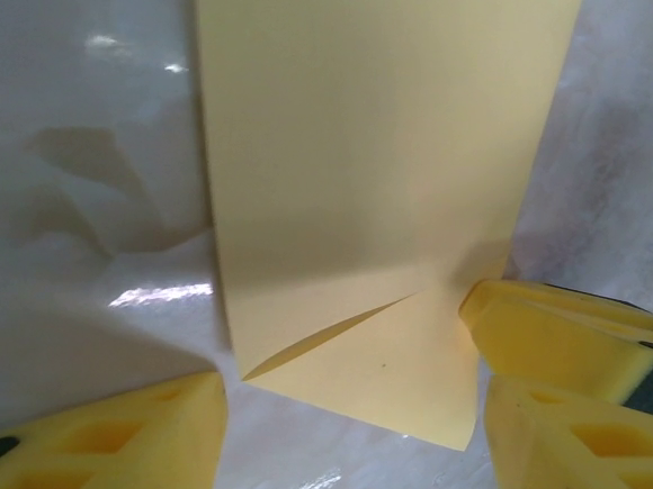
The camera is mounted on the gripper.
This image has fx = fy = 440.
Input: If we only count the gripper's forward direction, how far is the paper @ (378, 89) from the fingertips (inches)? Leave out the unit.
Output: 0.9
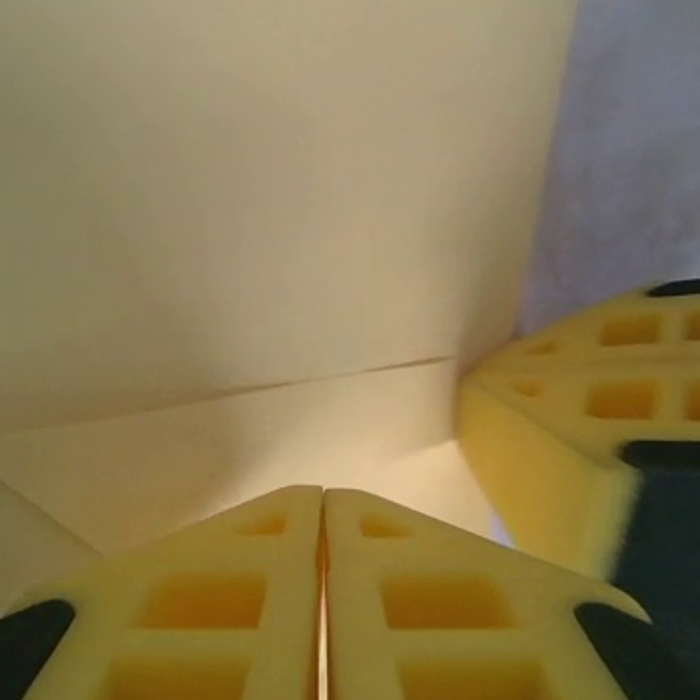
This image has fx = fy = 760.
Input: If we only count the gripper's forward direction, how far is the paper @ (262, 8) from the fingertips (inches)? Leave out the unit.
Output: 0.9
